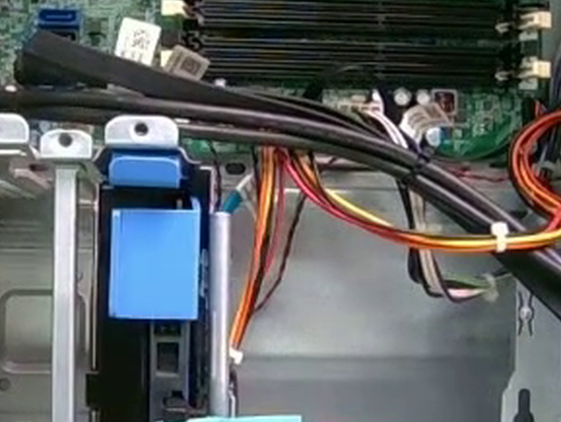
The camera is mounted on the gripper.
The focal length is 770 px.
Q: What's the distance to the spot at pixel (x=414, y=300) from the camera position? Reply in plain English.
A: 35.0 cm, roughly.
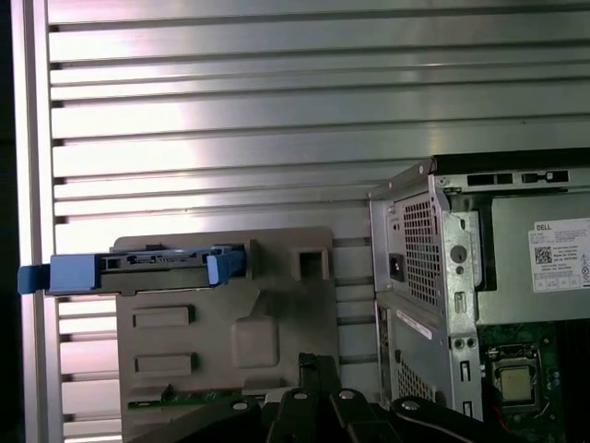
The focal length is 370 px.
Q: What's the distance to the disk at (x=139, y=271) from the camera position? Reply in plain English.
A: 21.5 cm, roughly.
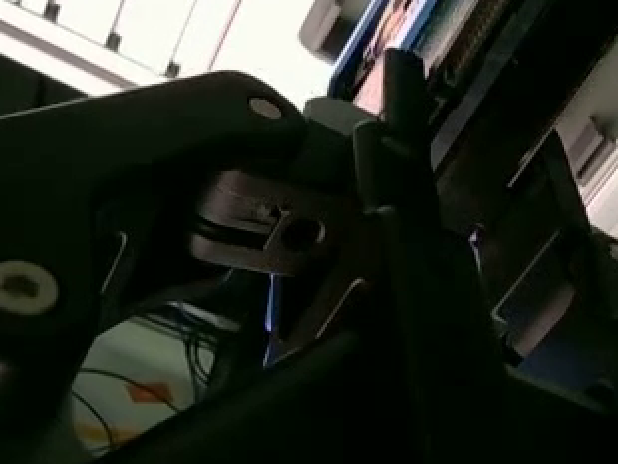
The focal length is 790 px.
Q: What's the distance to the spot at pixel (x=74, y=461) from the camera position? Reply in plain English.
A: 7.5 cm, roughly.
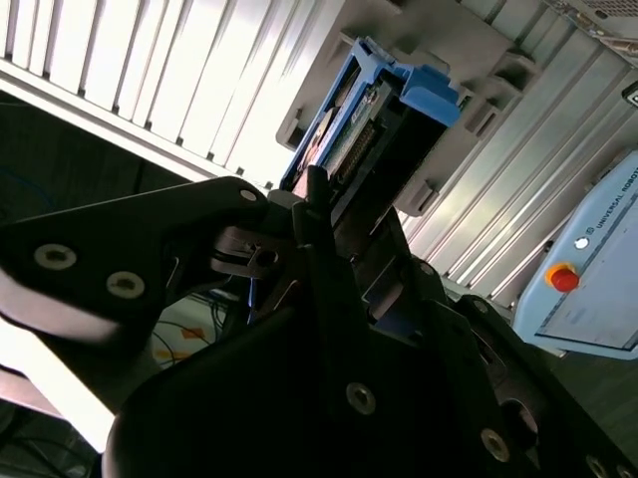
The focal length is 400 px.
Q: What's the distance to the disk at (x=371, y=123) from the camera position? Reply in plain English.
A: 13.7 cm, roughly.
